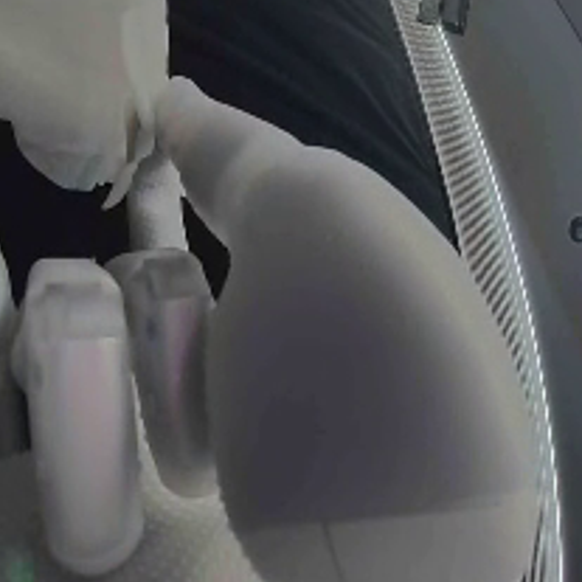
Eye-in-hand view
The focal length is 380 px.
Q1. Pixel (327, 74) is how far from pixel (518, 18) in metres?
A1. Approx. 0.92 m

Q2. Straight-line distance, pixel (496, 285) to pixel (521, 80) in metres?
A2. Approx. 0.69 m

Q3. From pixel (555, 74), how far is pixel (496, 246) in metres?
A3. Approx. 0.60 m

